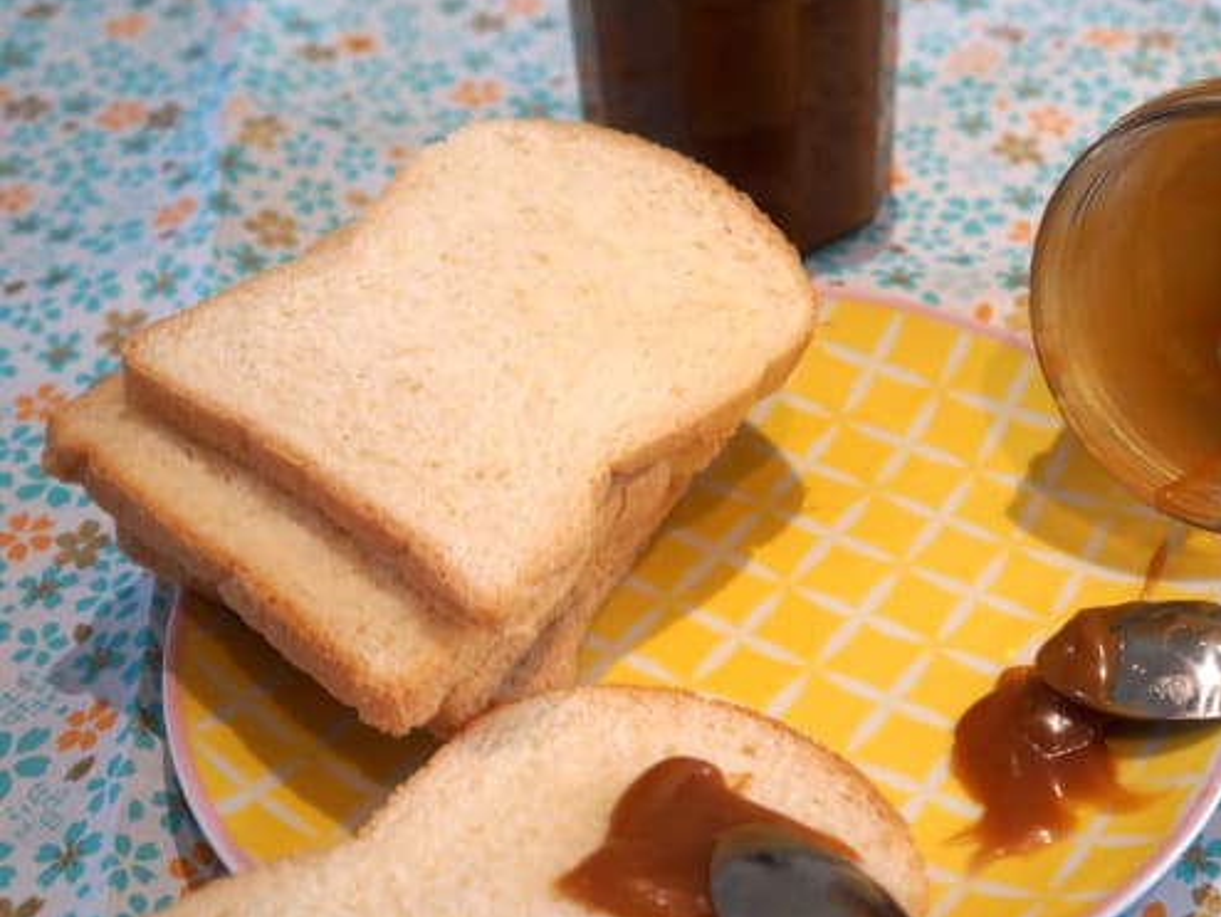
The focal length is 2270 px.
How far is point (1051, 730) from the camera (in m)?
0.377
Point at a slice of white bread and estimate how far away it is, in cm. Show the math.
Position in the image: (490, 354)
Edges: (189, 433), (797, 260)
Size in the image = √((797 - 189)² + (433 - 260)²) = 632 px
True size ≈ 11.3 cm
Depth = focal length · true size / size in the image = 2270 · 11.3 / 632 = 40.6 cm
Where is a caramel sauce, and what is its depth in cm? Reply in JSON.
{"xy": [747, 18], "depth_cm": 43.8}
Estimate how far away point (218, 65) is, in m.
0.554
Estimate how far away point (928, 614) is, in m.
0.405
